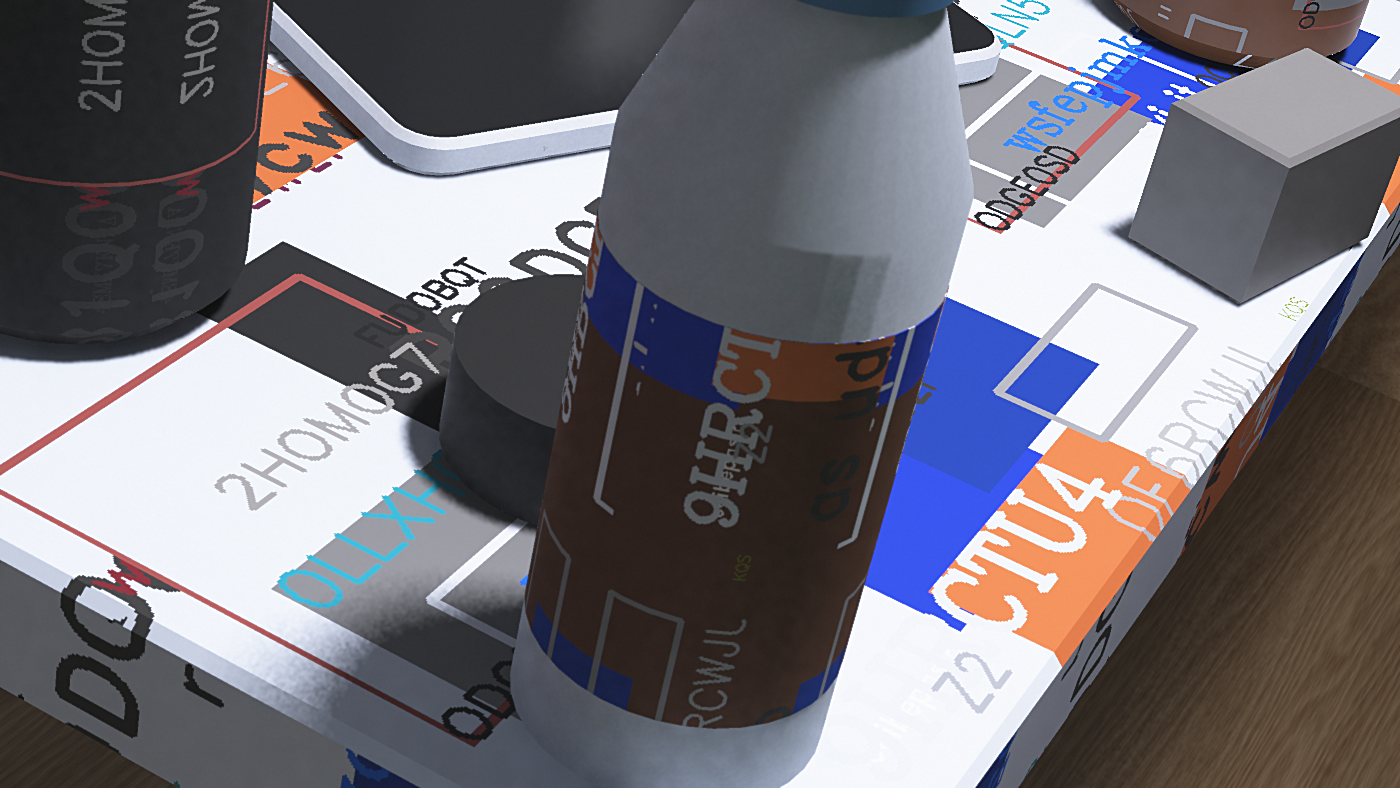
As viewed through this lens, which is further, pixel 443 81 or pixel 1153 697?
pixel 1153 697

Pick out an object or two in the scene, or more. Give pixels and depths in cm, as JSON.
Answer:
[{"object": "block", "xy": [1269, 173], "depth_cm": 49.3}]

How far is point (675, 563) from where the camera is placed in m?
0.34

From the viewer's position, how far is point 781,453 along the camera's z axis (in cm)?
32.7

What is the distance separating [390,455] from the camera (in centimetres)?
41.6

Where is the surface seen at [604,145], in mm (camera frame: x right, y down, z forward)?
(-19, -49, 510)

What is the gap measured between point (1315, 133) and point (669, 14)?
137 mm

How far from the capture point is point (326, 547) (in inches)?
15.51

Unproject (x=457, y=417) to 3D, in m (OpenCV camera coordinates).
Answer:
(-0.038, 0.004, 0.411)

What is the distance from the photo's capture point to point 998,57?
1.863 feet

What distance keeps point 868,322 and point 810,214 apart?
1.8 cm

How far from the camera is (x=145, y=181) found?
0.41 m

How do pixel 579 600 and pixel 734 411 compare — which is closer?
pixel 734 411

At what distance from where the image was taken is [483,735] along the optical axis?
1.201 ft

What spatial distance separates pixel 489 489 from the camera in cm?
40.9

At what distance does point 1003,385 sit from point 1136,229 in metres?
0.07

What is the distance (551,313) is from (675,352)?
104 millimetres

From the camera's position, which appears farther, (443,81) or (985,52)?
(985,52)
